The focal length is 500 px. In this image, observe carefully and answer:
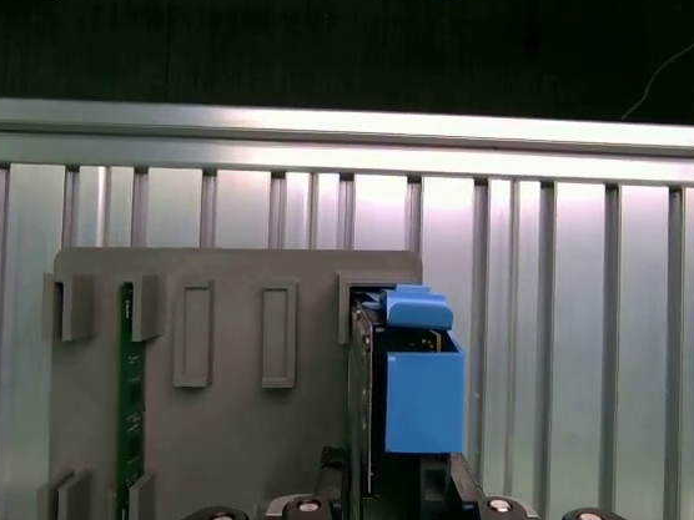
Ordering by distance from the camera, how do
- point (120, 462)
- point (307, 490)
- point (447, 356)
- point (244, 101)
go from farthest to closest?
point (244, 101)
point (307, 490)
point (120, 462)
point (447, 356)

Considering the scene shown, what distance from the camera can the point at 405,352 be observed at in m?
0.12

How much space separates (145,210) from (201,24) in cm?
93.0

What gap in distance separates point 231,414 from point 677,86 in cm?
121.9

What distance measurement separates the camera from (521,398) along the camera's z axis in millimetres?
287

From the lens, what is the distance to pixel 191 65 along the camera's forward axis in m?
1.05

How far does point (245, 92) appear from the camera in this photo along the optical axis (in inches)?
41.41

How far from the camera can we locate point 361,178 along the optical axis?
0.29 metres

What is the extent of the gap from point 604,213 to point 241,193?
0.21 metres

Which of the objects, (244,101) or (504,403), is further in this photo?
(244,101)

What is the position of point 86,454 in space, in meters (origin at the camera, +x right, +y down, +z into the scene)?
(-0.144, 0.108, 0.277)

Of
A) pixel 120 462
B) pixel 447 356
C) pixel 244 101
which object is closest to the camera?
pixel 447 356

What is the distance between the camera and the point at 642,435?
287 millimetres

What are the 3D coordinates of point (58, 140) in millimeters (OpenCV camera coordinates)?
(-165, -69, 285)

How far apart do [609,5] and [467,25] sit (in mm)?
330

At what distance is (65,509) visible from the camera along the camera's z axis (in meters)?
0.26

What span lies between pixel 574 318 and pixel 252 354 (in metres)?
0.19

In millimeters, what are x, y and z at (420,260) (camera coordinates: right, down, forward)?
(42, 0, 283)

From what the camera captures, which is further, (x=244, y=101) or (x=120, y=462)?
(x=244, y=101)

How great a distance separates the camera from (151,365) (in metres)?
0.28

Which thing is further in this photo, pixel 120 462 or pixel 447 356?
pixel 120 462

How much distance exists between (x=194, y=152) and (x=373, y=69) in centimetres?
85.9

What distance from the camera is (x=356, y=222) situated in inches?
11.27
